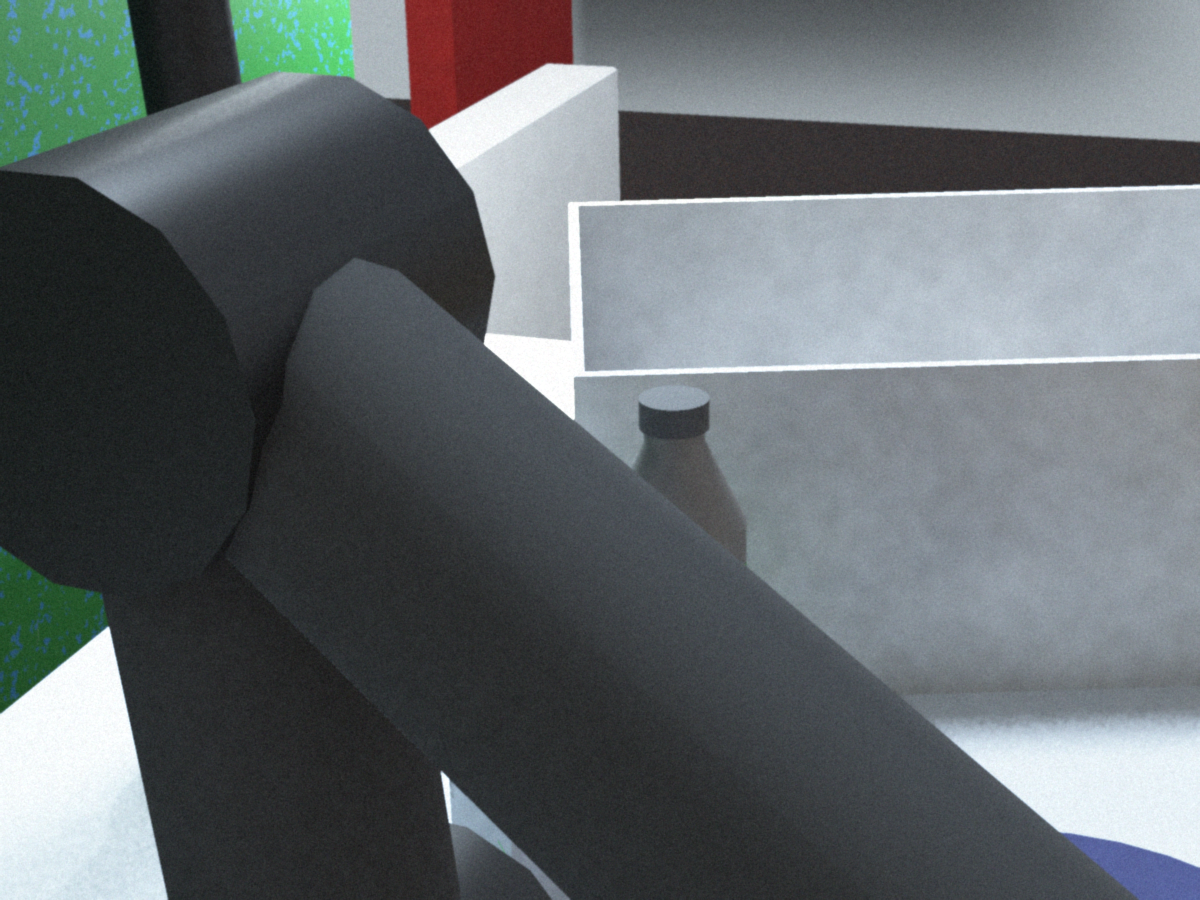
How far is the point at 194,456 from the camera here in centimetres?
43.8

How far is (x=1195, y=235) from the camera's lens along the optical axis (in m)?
1.207

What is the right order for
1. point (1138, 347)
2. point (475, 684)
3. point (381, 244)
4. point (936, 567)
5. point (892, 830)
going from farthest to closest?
point (1138, 347), point (936, 567), point (381, 244), point (475, 684), point (892, 830)

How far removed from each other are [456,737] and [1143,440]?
0.598 meters

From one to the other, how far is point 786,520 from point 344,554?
0.543 metres

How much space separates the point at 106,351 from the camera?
0.438m

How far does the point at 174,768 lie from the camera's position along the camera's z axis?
19.63 inches

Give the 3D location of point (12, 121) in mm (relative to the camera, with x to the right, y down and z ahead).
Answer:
(-318, -178, 1093)

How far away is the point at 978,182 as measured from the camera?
4939 millimetres

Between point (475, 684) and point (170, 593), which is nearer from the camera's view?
point (475, 684)

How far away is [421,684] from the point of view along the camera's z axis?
416 mm

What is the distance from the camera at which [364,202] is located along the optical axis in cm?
47.6

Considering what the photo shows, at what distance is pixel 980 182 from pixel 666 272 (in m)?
3.873

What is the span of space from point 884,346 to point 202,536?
0.831 meters

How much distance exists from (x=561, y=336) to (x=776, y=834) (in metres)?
2.130

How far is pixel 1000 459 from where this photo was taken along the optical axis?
3.081 ft

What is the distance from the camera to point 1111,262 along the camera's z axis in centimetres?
121.3

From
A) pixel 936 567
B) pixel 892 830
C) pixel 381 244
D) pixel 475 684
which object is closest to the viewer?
pixel 892 830

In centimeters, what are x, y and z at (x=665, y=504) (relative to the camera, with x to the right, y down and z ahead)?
(1.4, 1.2, 43.7)

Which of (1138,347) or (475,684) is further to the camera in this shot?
(1138,347)

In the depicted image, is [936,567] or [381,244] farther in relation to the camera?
[936,567]

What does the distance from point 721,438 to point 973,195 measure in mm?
343

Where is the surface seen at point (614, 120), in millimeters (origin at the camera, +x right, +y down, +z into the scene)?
(19, -424, 2601)
